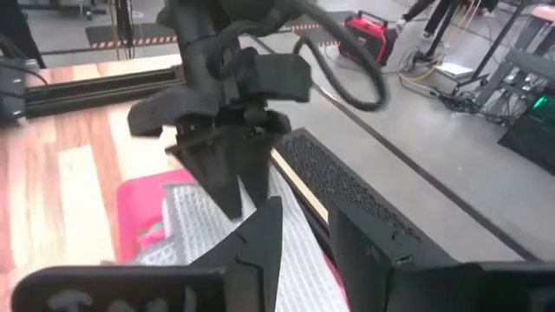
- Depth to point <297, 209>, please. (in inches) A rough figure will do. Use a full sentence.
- In camera coordinates, point <297, 209> has a depth of 11 inches.
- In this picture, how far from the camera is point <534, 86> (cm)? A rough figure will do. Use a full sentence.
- In this image, the depth of point <534, 86> is roughly 226 centimetres.
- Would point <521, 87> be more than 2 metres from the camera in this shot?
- yes
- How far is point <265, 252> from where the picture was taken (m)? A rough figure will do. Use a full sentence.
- Relative to the camera, point <265, 252> sits at a depth of 0.07 metres.
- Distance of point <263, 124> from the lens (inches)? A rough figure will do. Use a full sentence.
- The estimated depth of point <263, 124> from the camera is 11 inches.
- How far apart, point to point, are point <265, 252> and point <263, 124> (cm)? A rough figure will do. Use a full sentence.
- The real-world distance between point <265, 252> and point <263, 124> is approximately 23 centimetres.
